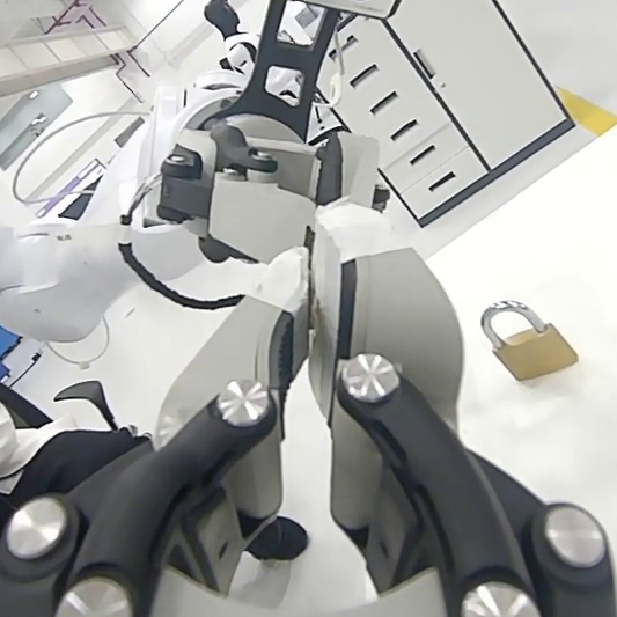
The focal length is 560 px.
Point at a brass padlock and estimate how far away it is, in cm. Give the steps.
Position in the image: (536, 351)
Edge pixels: (500, 361), (544, 324)
Apparent span = sqrt((544 - 500)^2 + (361 - 324)^2) = 57 px
Physical span: about 3.9 cm
Depth = focal length * physical span / apparent span = 560 * 3.9 / 57 = 38.3 cm
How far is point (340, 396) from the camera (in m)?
0.087
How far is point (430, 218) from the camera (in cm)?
213.8
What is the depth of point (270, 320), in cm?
10.0
